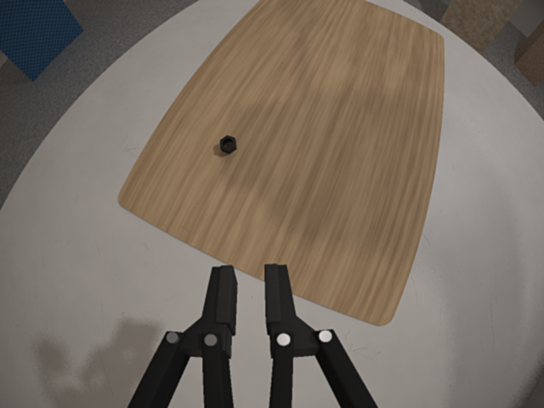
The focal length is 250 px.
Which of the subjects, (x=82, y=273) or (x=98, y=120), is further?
(x=98, y=120)

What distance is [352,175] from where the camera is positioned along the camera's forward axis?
24.8cm

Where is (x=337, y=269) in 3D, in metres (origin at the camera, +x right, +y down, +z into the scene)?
(0.061, 0.061, 0.226)

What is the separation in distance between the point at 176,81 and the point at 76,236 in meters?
0.231

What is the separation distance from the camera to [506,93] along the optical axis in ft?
0.942

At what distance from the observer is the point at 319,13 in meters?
0.316

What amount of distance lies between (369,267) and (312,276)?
0.185ft

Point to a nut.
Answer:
(226, 140)

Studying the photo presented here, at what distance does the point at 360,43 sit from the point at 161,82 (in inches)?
11.02

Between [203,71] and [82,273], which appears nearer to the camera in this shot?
[82,273]

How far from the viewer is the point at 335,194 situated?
0.244 m

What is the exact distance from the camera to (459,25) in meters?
1.292

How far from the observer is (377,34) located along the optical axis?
0.998 feet

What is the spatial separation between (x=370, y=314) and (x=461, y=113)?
0.969ft

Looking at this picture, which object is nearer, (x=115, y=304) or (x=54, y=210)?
(x=115, y=304)

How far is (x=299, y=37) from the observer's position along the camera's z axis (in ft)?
0.981

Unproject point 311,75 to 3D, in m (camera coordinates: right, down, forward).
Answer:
(0.048, -0.157, 0.281)

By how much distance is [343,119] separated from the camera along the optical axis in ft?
0.868
